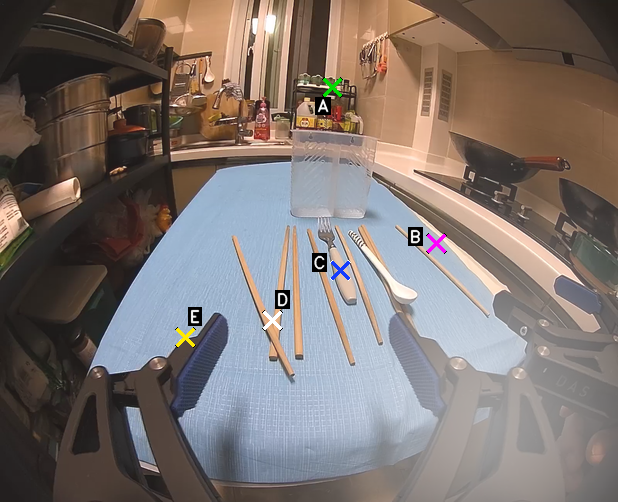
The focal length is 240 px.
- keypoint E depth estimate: 18 centimetres.
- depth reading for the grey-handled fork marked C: 27 centimetres.
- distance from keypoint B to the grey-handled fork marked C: 22 centimetres.
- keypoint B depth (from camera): 37 centimetres.
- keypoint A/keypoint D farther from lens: Keypoint A.
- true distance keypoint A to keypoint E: 154 centimetres.
